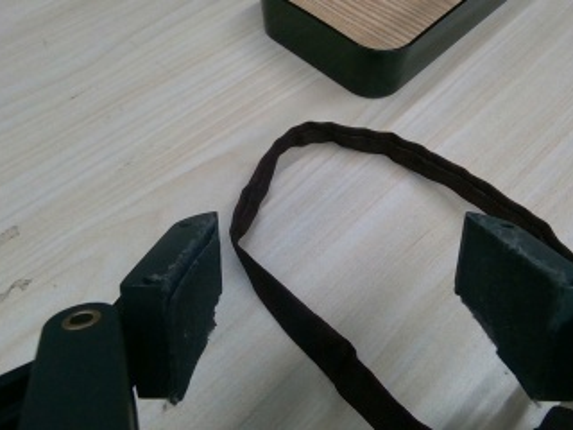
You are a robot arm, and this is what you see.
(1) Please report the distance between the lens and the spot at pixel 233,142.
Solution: 19 centimetres.
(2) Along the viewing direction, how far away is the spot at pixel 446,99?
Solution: 20 centimetres.
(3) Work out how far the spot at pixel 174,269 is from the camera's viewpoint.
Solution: 7 centimetres.
